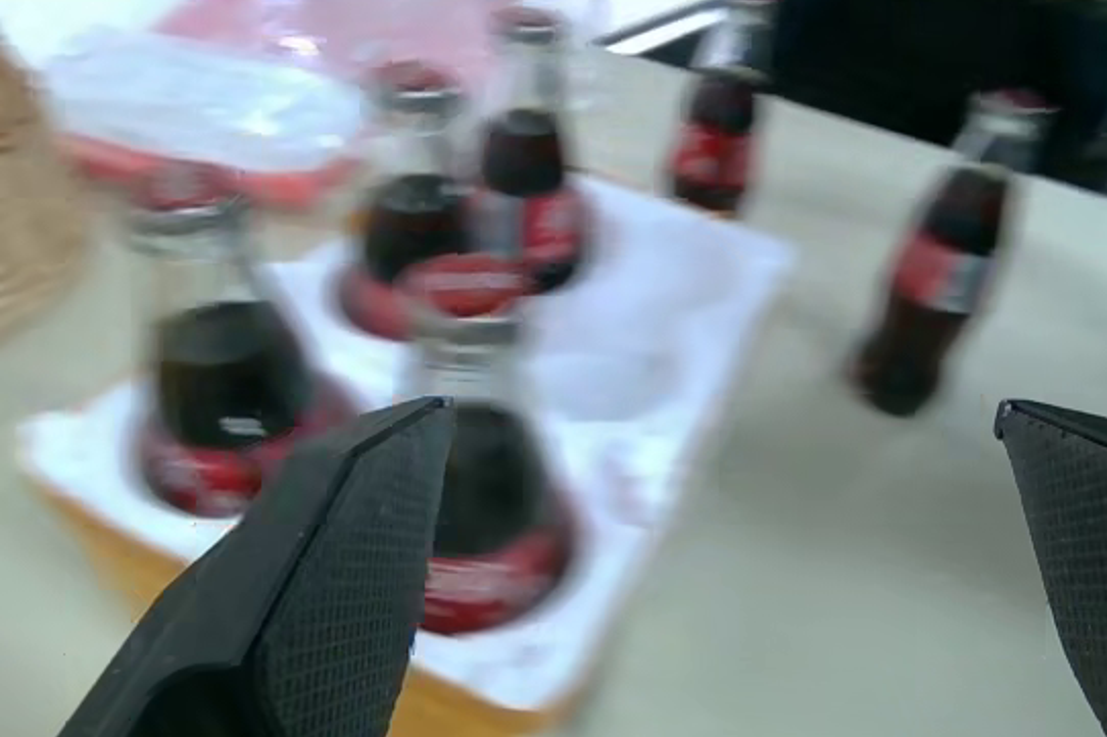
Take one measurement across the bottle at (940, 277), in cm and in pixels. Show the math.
True span ≈ 17.1 cm
Edges: (877, 407), (1030, 96)
Apparent span = √((1030 − 877)² + (407 − 96)²) = 347 px
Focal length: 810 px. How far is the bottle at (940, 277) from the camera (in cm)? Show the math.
Depth = focal length × true span / apparent span = 810 × 17.1 / 347 = 39.9 cm
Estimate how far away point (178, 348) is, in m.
0.21
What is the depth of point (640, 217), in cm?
38.1
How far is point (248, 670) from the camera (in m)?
0.06
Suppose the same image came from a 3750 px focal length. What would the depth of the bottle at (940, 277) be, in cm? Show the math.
Depth = focal length × true span / apparent span = 3750 × 17.1 / 347 = 184.8 cm
